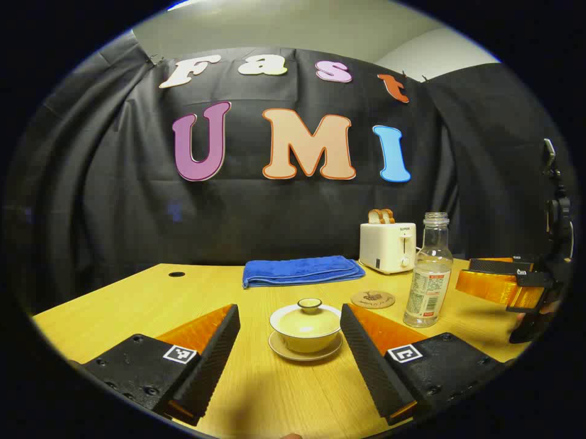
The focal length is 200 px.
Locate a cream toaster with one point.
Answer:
(387, 246)

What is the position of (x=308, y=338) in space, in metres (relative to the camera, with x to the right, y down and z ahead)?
(0.015, 0.128, 0.153)

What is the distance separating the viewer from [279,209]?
0.673m

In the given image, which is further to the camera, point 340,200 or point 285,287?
point 340,200

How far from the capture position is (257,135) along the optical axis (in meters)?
0.652

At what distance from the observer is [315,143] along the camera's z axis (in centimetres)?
67.4

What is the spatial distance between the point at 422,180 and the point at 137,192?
1.168m

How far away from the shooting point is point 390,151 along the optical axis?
69.8 cm

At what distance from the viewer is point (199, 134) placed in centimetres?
59.0

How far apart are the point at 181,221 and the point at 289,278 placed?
45.7 centimetres

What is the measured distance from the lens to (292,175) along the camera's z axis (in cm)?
66.7

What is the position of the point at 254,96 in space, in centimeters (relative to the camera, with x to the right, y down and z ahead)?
(-15.7, -57.9, 64.9)

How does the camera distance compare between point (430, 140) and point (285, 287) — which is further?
point (430, 140)

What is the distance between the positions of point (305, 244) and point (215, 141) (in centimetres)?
50.5

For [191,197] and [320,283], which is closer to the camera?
[320,283]

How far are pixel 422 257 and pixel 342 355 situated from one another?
0.176 m

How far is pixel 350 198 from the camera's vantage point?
0.694m

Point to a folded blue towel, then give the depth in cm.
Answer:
(303, 269), 55.3 cm

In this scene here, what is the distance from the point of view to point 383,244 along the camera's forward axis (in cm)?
49.2

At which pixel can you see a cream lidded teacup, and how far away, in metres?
(306, 327), 0.166 metres

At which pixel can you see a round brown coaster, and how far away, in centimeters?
(373, 300), 32.5 centimeters

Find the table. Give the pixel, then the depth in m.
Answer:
(143, 305), 0.265 m

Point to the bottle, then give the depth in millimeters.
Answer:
(429, 271), 200 millimeters
